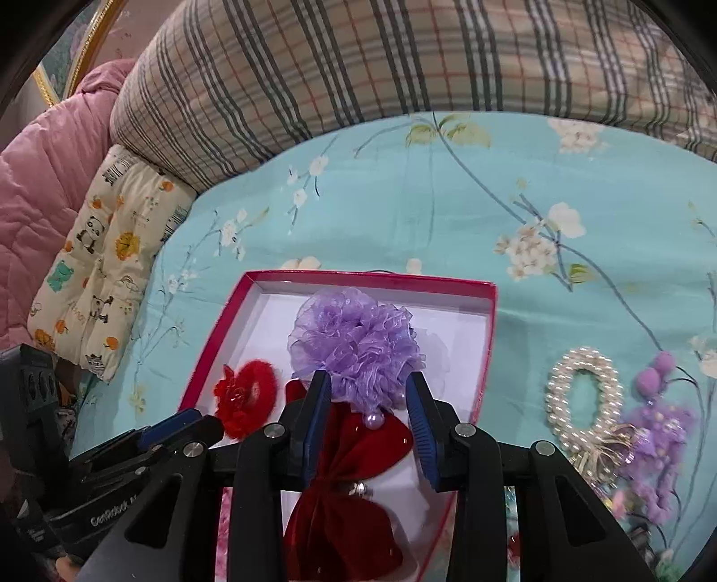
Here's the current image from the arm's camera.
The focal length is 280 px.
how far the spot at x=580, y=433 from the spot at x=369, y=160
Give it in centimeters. around 27.6 centimeters
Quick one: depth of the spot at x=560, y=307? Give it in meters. around 0.146 meters
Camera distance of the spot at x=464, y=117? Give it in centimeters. around 20.8 centimeters
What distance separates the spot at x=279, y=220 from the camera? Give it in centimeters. around 27.3 centimeters
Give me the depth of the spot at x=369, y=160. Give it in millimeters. around 239 millimeters
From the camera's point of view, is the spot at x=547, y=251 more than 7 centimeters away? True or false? true
